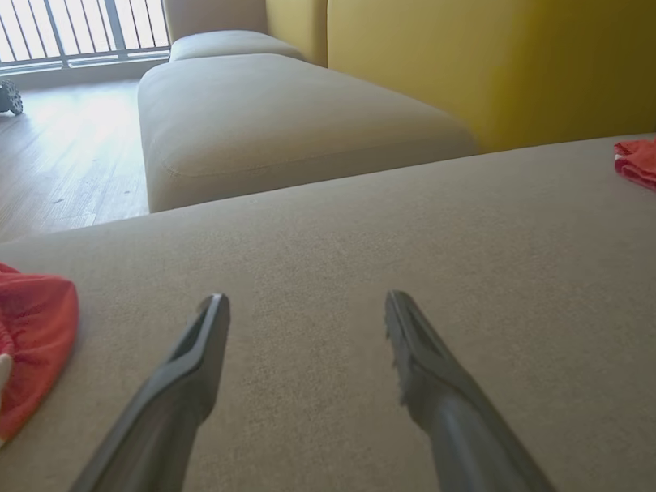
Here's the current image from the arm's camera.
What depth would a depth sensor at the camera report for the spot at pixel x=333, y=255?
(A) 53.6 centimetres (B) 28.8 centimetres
B
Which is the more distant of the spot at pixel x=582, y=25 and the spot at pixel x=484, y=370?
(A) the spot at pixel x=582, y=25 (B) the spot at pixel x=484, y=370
A
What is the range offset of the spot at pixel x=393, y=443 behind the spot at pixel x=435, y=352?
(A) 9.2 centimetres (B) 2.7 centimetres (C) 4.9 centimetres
A
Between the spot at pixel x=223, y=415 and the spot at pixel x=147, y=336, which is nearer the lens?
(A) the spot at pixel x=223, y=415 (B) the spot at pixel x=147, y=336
A
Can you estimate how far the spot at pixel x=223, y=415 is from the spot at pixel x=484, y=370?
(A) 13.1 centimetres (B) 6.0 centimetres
A
